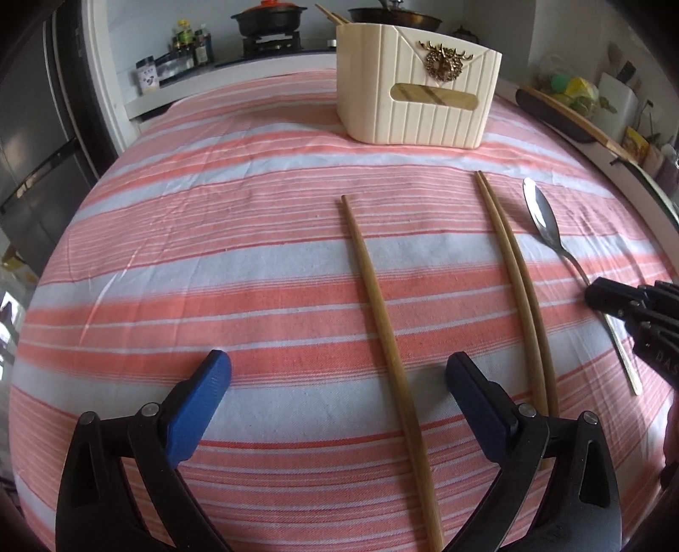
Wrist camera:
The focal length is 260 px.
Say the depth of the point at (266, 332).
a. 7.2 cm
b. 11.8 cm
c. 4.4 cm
b. 11.8 cm
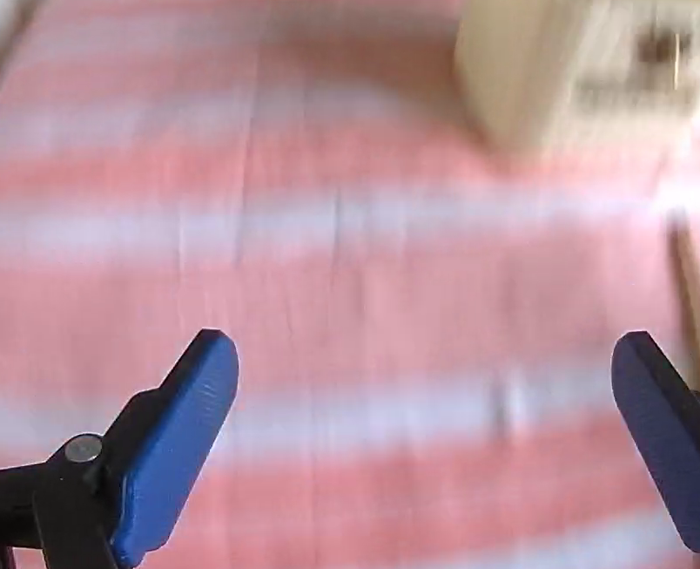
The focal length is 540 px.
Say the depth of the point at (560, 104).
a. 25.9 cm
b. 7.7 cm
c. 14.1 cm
a. 25.9 cm
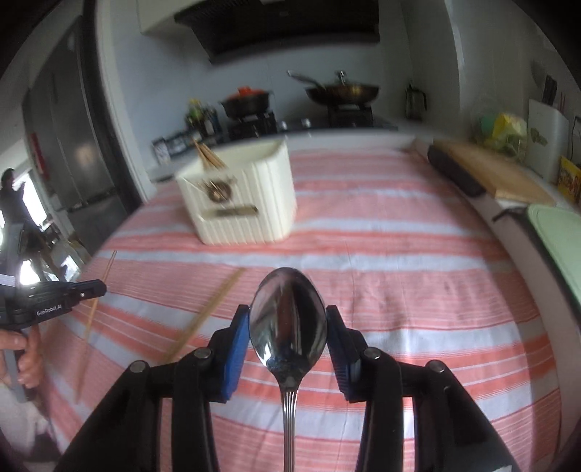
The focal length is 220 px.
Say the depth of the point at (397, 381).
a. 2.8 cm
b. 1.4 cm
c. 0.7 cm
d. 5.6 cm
d. 5.6 cm
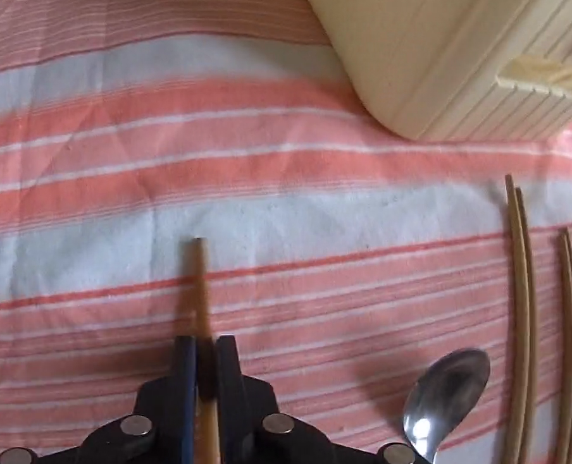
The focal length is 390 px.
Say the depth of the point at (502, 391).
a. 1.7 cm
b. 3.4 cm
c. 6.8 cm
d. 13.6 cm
d. 13.6 cm
